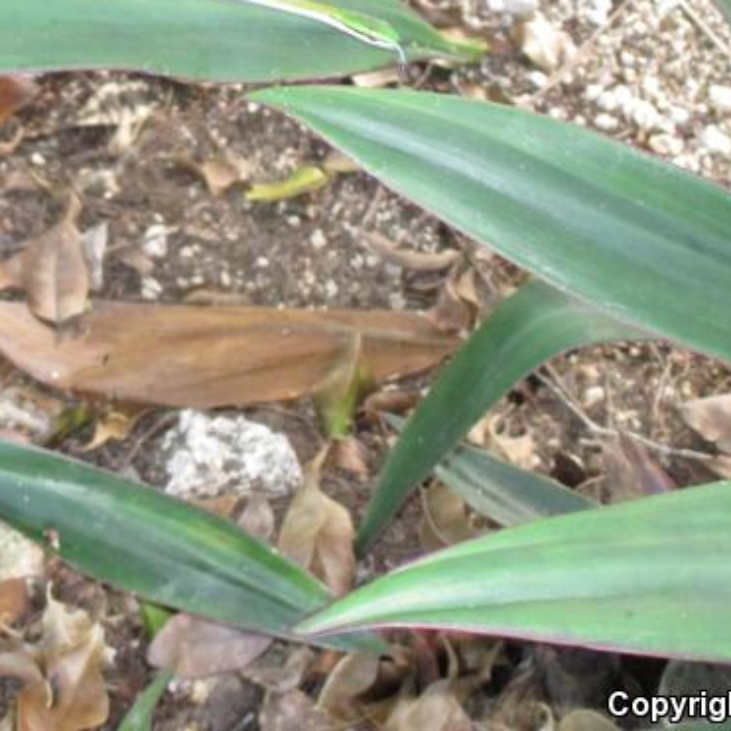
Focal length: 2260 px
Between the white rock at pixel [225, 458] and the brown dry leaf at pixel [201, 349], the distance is four centimetres.
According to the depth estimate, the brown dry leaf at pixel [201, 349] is eighty centimetres from the camera.
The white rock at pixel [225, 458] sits eighty centimetres from the camera.
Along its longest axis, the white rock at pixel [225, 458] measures five centimetres.
